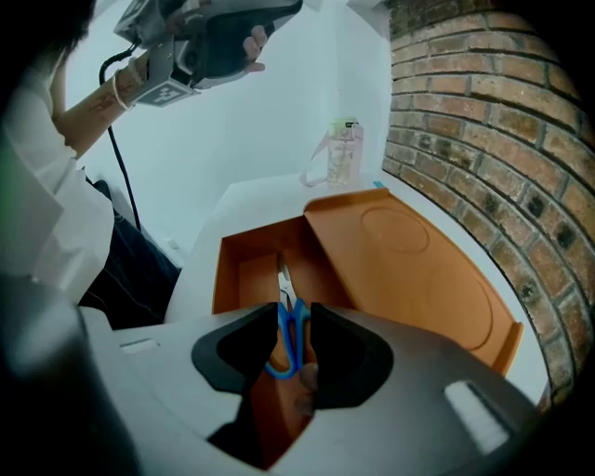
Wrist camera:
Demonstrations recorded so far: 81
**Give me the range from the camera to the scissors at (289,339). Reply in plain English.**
Relative to the camera, the scissors at (289,339) sits at a depth of 122 millimetres.

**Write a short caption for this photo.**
A gripper reaches toward scissors in an open box on a white table.

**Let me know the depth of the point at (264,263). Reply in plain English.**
The range from the camera to the point at (264,263) is 201 millimetres.

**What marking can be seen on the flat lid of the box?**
The lid has round outlines on its surface.

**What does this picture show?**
A fisheye view from a gripper shows blue-handled scissors in an open orange-brown box on a white table, with a person holding another device on the left and a brick wall on the right.

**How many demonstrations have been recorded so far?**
So far, 81 demonstrations have been recorded.

